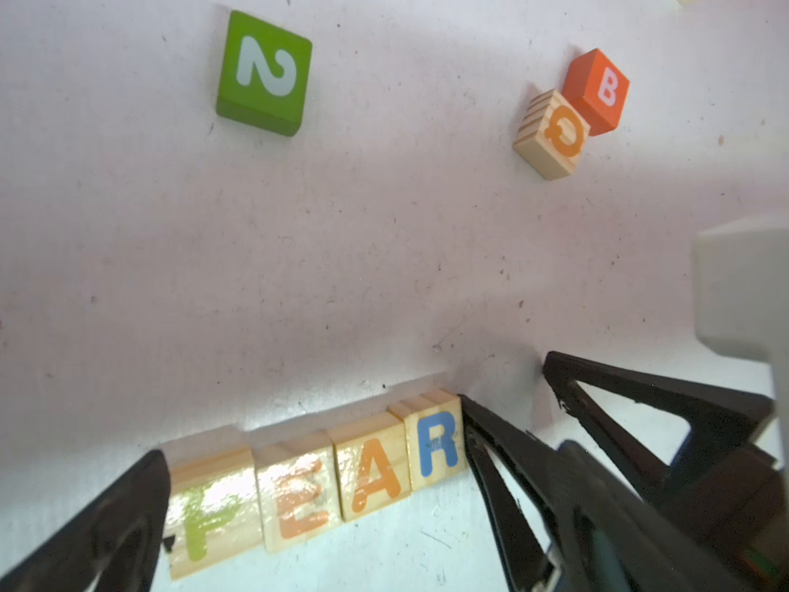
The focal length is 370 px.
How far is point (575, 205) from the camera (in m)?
0.206
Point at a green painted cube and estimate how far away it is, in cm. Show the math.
Position in the image: (262, 93)
Edge pixels: (222, 67), (307, 80)
Size in pixels = sqrt((307 - 222)**2 + (80 - 67)**2) = 86 px
Physical size ~ 2.9 cm
Distance from the camera = focal length * physical size / size in pixels = 370 * 2.9 / 86 = 12.5 cm
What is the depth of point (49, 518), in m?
0.116
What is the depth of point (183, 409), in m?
0.131
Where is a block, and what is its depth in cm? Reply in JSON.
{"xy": [429, 414], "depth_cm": 15.4}
